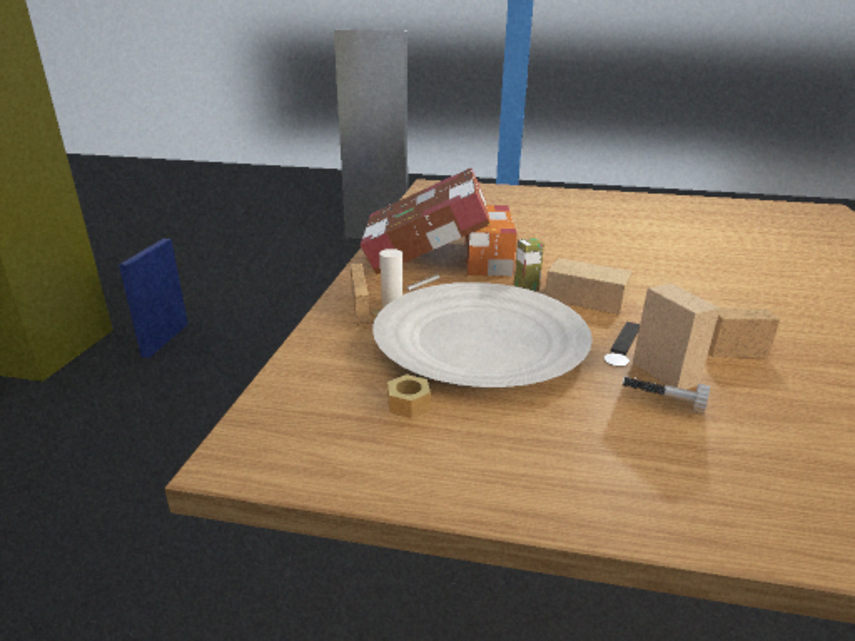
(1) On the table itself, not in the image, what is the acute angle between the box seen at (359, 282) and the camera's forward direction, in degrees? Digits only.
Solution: 10
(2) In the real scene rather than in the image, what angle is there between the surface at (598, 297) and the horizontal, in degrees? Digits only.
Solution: 90
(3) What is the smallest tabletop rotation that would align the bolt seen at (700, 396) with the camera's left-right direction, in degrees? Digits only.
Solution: 25
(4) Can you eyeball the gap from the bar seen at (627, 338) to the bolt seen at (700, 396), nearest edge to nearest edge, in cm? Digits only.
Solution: 7
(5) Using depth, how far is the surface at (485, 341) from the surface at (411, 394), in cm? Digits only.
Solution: 15
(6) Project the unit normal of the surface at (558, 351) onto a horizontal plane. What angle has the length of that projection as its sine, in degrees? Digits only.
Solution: 17
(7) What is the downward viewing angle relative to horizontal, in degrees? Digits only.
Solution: 28
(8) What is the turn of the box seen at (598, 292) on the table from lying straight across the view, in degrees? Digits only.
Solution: 26
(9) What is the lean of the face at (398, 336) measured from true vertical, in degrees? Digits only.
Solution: 73
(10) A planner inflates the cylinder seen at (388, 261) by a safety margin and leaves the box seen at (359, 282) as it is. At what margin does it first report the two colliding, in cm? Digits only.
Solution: 2
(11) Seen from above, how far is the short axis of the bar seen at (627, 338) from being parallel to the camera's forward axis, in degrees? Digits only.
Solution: 60
